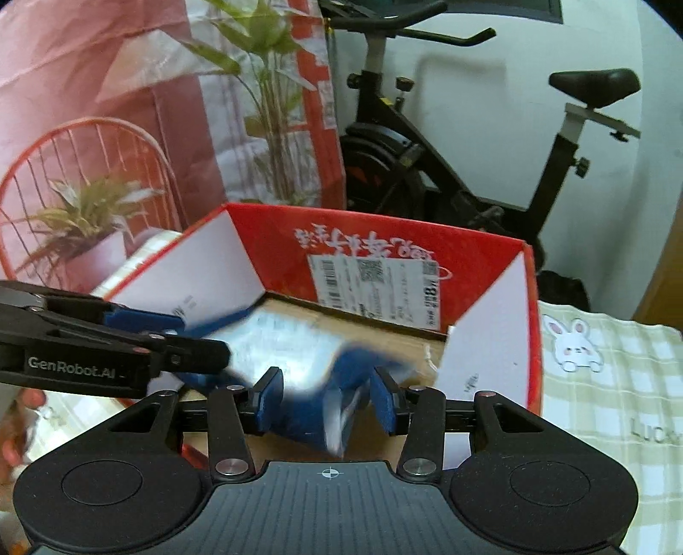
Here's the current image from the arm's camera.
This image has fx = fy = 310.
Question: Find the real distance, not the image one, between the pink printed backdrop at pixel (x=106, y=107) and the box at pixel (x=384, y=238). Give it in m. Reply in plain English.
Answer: Straight-line distance, the pink printed backdrop at pixel (x=106, y=107) to the box at pixel (x=384, y=238): 0.57m.

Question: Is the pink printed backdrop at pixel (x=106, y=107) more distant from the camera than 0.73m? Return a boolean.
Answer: False

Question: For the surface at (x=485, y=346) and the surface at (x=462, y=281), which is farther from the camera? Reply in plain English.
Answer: Of the pair the surface at (x=485, y=346) and the surface at (x=462, y=281), the one farther out is the surface at (x=462, y=281).

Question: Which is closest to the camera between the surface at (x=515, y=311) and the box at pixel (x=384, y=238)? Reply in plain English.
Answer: Depth-wise, of the surface at (x=515, y=311) and the box at pixel (x=384, y=238), the nearer is the surface at (x=515, y=311).

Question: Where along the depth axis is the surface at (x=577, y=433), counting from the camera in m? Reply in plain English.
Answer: Seen from the camera, the surface at (x=577, y=433) lies at a depth of 0.20m.

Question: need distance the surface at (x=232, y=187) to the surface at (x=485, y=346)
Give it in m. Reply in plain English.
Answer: Between the surface at (x=232, y=187) and the surface at (x=485, y=346), the distance is 0.67m.

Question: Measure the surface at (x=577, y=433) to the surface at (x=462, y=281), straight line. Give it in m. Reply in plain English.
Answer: The actual distance between the surface at (x=577, y=433) and the surface at (x=462, y=281) is close to 0.18m.

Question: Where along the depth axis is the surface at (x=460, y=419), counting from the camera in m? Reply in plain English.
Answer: Relative to the camera, the surface at (x=460, y=419) sits at a depth of 0.09m.

